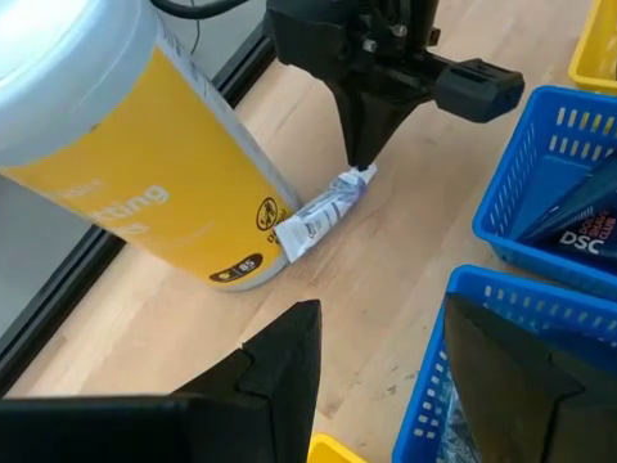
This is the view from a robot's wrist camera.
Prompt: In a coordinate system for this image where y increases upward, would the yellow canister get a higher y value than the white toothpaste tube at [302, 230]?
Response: yes

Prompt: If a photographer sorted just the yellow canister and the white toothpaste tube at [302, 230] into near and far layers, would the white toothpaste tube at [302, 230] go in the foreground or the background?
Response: the background

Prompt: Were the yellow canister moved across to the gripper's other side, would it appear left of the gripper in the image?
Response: no

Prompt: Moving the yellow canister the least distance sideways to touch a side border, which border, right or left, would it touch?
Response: left

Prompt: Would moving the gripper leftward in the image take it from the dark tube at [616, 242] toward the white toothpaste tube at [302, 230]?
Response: yes

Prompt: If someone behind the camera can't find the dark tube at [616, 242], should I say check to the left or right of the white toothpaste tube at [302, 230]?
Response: right

